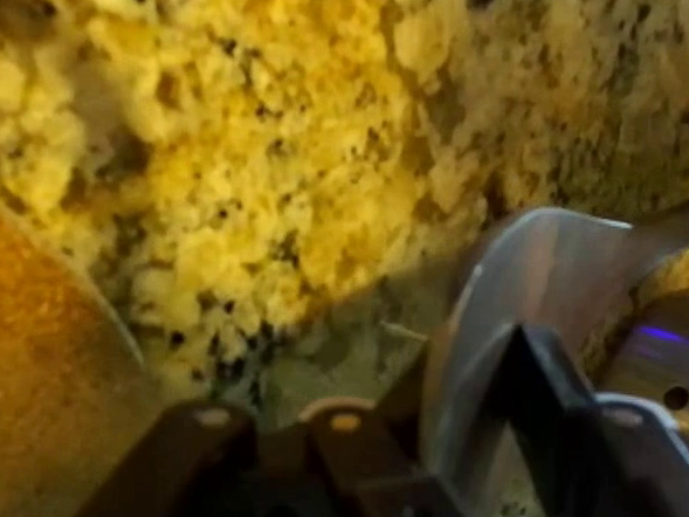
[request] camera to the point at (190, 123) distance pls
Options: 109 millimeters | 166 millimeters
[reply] 166 millimeters
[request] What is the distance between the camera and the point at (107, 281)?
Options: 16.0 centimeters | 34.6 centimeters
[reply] 16.0 centimeters
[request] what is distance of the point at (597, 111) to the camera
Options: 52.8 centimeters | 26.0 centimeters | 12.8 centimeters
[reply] 26.0 centimeters
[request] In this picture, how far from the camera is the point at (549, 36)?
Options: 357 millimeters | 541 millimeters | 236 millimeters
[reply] 236 millimeters
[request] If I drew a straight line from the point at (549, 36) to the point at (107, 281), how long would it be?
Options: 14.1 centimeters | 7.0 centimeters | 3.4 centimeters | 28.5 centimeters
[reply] 14.1 centimeters
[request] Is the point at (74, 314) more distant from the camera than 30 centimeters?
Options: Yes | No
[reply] No
